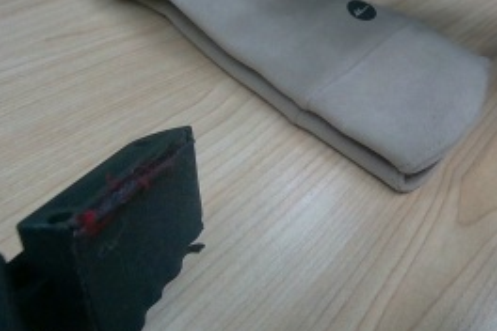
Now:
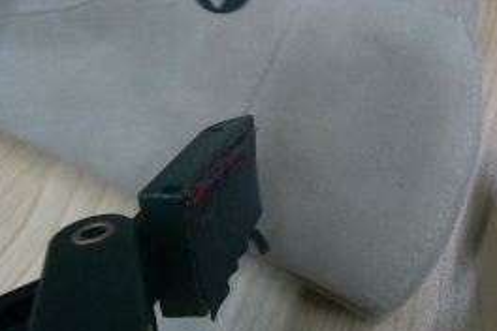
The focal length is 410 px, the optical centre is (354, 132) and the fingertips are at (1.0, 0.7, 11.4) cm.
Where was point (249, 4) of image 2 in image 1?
[372, 20]
